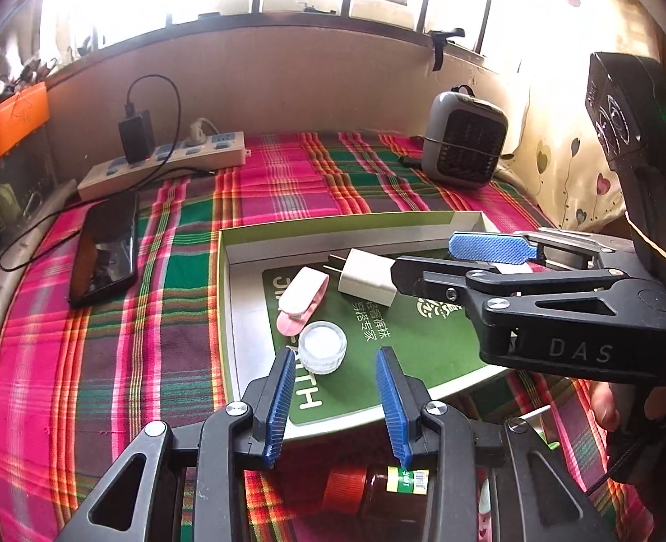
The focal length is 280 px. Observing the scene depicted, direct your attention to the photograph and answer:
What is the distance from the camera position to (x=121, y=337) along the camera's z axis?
6.04 inches

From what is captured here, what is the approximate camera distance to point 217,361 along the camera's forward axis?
156 millimetres

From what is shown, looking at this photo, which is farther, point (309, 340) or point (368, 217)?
point (368, 217)

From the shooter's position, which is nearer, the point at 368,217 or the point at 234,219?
the point at 368,217

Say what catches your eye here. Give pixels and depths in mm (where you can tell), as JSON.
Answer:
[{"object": "power strip", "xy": [207, 156], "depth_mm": 305}, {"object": "pink clip", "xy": [299, 300], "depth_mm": 162}, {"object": "small clear round jar", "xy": [322, 345]}, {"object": "white charger plug", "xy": [367, 276], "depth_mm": 186}, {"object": "shallow box", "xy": [334, 241], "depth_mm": 220}, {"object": "orange cap", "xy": [345, 490], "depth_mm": 92}]

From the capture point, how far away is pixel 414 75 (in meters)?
0.393

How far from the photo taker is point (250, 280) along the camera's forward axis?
0.652ft

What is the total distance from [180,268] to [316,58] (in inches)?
14.85

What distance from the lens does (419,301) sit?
0.202 m

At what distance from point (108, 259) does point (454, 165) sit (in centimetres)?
41.0

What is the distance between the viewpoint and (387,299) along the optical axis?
18.9 cm

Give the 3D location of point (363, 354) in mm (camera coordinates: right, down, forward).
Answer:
(19, 52, 167)

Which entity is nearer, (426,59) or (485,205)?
(485,205)

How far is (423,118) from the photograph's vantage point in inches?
18.03

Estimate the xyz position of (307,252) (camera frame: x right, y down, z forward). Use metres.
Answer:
(-0.021, -0.015, 0.219)

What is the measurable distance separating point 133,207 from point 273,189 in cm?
16.0

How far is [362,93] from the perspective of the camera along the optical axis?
0.406m

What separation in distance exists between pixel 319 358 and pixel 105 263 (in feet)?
0.669
